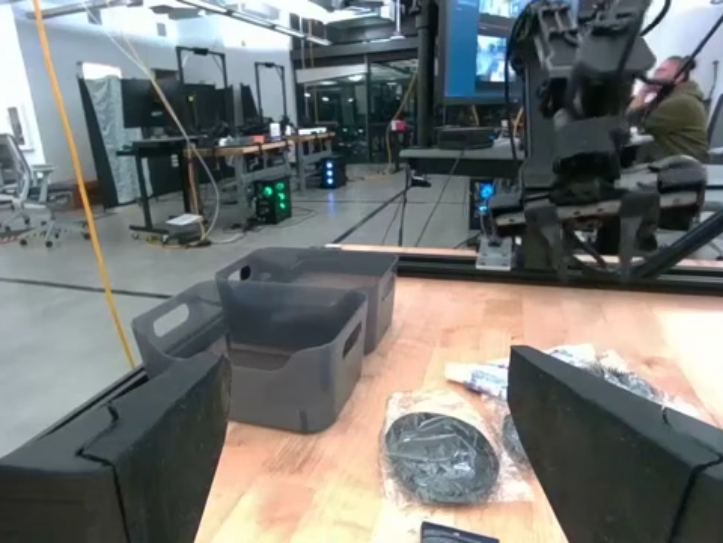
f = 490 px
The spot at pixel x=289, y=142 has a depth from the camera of 4.59 meters.
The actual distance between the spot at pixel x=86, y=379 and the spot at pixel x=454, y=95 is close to 1.81 meters.
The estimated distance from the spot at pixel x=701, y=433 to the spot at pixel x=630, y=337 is 0.56 meters.
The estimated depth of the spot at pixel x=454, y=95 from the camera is 1.26 meters.
